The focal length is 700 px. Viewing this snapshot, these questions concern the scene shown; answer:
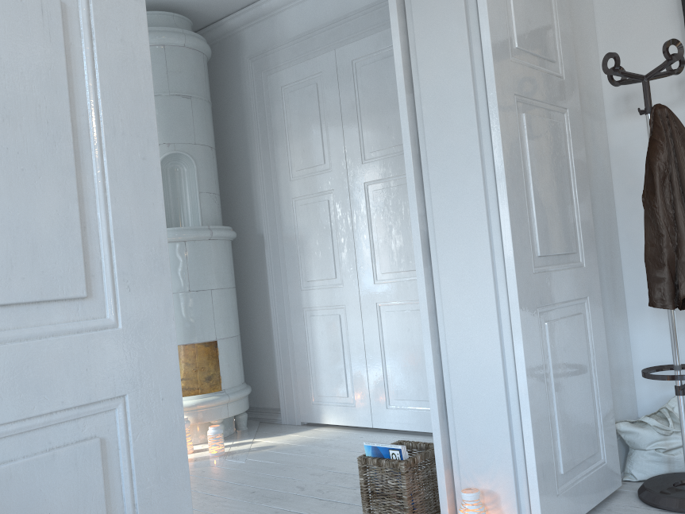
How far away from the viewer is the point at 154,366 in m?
1.25

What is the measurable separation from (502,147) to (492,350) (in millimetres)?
666

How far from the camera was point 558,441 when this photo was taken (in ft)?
7.73

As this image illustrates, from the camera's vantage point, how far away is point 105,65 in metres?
1.23

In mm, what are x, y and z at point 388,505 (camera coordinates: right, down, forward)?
(168, 904, 2553)

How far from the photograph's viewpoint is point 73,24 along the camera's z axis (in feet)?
3.91

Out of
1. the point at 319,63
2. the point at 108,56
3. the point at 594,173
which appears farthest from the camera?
the point at 319,63

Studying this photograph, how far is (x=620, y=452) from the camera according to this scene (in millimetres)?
2883

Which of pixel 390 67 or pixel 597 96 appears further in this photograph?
pixel 390 67

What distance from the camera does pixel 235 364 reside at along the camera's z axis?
452cm

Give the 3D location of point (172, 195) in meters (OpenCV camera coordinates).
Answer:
(-1.08, -0.39, 4.50)

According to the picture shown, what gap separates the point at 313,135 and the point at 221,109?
3.38 feet

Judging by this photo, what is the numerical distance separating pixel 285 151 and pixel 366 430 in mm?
1856

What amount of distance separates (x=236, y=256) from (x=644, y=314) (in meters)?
2.92

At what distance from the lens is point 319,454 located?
12.5 feet

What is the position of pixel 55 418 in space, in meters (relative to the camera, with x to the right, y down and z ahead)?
(-0.44, 0.25, 1.08)

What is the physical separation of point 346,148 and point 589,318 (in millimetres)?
2079

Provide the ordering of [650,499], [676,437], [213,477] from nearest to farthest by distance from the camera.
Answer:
[650,499] → [676,437] → [213,477]

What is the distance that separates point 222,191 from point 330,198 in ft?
3.69

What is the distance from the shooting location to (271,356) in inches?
192

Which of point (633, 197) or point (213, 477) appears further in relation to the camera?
point (213, 477)

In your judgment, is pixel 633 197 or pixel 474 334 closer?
pixel 474 334

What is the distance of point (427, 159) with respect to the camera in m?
2.46
